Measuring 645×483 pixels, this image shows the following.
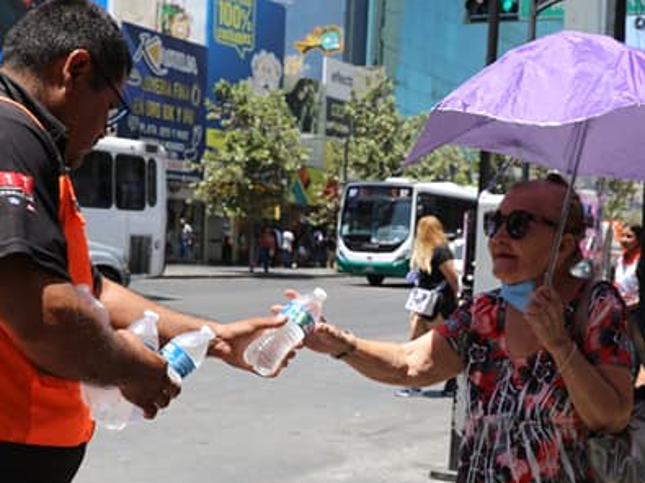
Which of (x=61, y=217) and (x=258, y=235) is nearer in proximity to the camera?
(x=61, y=217)

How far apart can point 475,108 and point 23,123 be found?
1.34 metres

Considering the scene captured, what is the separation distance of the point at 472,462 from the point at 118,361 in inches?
53.0

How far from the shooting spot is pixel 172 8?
5498cm

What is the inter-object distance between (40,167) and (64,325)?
31 centimetres

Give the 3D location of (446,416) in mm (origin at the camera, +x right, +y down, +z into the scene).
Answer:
(1209, 1708, 10930)

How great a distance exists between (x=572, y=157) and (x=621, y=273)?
7.13 m

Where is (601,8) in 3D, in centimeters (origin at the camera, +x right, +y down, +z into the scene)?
(169, -140, 693)

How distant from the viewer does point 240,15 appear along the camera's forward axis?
55.5 meters

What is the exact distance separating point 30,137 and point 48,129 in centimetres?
13

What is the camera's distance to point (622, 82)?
2.93 metres

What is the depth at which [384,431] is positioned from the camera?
32.1 ft

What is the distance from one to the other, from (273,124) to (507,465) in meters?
38.1

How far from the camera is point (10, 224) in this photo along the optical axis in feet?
6.78

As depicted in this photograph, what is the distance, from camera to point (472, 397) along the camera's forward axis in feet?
10.6

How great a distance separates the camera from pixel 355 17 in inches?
2770

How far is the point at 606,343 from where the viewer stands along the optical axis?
9.98 feet

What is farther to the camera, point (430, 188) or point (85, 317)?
point (430, 188)

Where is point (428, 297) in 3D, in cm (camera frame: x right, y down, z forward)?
(96, 51, 1023)

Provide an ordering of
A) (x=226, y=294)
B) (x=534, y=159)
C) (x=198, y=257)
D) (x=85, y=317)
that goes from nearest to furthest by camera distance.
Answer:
(x=85, y=317)
(x=534, y=159)
(x=226, y=294)
(x=198, y=257)

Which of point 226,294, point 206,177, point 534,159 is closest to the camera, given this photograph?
point 534,159

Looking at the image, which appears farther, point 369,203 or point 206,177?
point 206,177

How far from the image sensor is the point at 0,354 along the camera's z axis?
2193 mm
